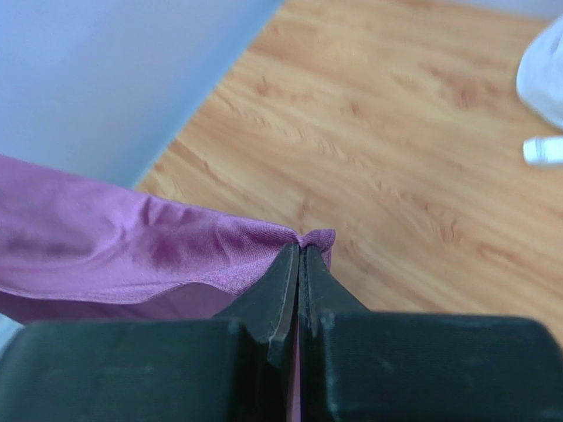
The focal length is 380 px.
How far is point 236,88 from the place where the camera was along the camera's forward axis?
71.5 cm

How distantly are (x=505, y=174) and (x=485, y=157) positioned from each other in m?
0.034

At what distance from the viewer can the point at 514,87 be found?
49.9cm

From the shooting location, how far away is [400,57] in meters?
0.594

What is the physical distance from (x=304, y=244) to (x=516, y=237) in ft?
1.276

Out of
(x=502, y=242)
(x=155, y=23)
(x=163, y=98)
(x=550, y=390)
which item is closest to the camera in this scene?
(x=550, y=390)

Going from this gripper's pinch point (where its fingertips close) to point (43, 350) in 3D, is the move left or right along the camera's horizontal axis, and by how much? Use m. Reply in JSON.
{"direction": "left", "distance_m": 0.027}

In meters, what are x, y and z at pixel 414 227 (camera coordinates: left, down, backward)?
(-0.173, 0.021, -0.484)

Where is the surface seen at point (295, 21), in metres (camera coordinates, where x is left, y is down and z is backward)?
(-0.027, -0.363, -0.721)

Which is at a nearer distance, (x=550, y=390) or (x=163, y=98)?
(x=550, y=390)

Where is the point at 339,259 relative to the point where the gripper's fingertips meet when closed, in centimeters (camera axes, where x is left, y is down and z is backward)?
(-7.3, 4.9, -35.8)

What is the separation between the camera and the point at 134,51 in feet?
2.181

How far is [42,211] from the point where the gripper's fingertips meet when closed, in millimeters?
230

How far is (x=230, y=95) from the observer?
0.714m

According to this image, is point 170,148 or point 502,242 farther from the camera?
point 170,148

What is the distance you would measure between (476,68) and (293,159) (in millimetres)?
299

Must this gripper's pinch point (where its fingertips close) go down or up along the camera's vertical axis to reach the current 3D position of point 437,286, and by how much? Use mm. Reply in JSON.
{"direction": "down", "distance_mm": 75}

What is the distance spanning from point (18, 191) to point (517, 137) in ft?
1.771

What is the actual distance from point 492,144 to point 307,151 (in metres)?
0.263

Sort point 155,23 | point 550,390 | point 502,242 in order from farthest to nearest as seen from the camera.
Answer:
point 155,23
point 502,242
point 550,390

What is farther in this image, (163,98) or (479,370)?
(163,98)

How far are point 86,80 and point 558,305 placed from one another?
73.6 centimetres

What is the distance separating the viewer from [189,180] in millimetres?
673

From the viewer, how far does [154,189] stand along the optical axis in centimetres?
70.0

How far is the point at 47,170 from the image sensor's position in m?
0.285

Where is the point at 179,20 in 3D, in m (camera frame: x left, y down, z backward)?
(0.185, -0.349, -0.694)

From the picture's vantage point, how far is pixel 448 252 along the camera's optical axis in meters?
0.455
